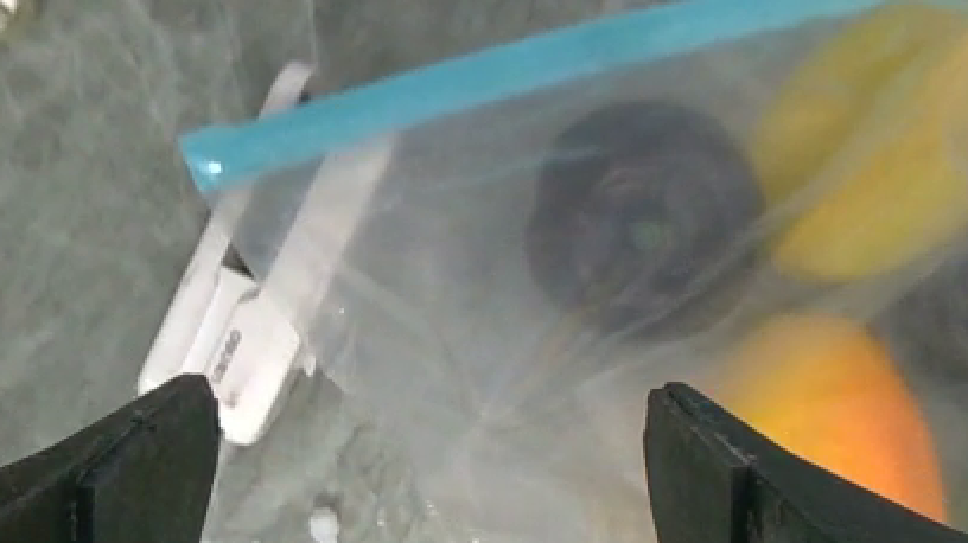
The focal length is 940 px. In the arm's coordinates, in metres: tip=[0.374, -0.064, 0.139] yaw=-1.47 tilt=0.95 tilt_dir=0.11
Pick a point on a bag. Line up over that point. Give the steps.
Bag: at (788, 197)
Where the gripper would land: (457, 372)
Gap right in the picture ≈ 0.088 m
Gap up in the picture ≈ 0.047 m
Picture right, in the arm's axes = (cos(yaw), sin(yaw)) = (cos(-1.47), sin(-1.47)) = (0.101, -0.995)
Picture up, in the arm's axes = (-sin(yaw), cos(yaw)) = (0.995, 0.101)
Move = gap right × picture right + gap up × picture up = 0.088 × (0.101, -0.995) + 0.047 × (0.995, 0.101) = (0.056, -0.083) m
Target = tip + move = (0.374, -0.064) + (0.056, -0.083) = (0.430, -0.147) m
Distance to move = √(0.056² + (-0.083)²) = 0.100 m
Lined up before moving (within 0.02 m)? 0.100 ≥ 0.02, so no
